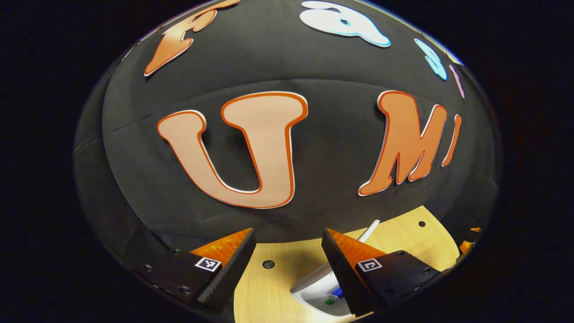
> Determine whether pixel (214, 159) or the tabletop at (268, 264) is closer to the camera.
pixel (214, 159)
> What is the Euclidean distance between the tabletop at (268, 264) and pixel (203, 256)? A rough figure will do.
66 centimetres
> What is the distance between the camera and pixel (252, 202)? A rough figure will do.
36 centimetres
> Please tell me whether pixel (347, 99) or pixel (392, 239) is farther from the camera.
pixel (392, 239)
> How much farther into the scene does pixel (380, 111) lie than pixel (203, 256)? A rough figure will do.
18 centimetres
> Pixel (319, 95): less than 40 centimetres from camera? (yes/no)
yes
